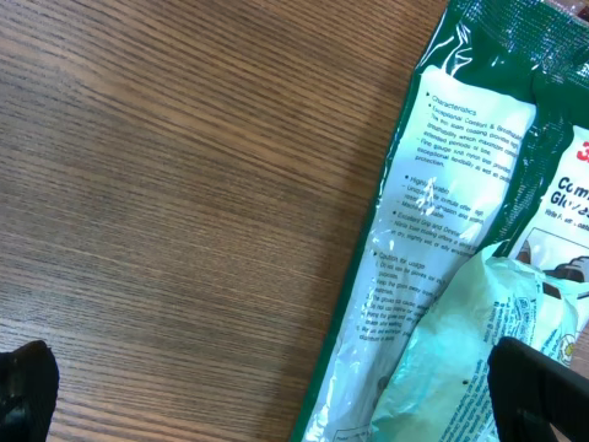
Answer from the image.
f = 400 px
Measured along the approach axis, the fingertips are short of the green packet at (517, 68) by ten centimetres.
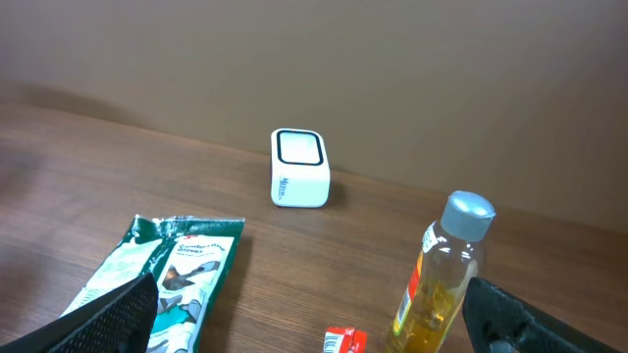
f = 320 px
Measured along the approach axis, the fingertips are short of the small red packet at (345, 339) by ten centimetres.
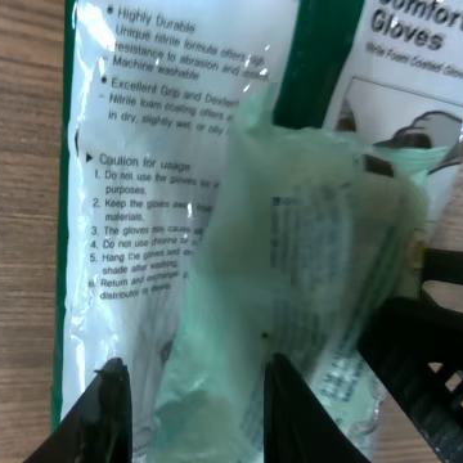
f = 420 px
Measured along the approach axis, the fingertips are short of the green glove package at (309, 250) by one centimetre.
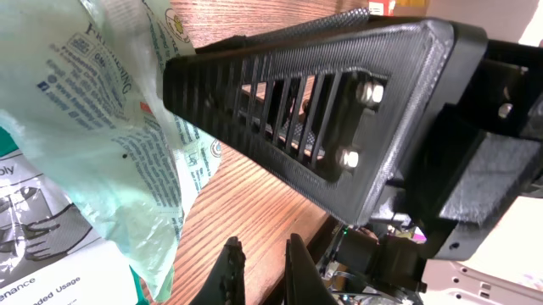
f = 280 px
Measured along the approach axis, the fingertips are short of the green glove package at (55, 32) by three centimetres.
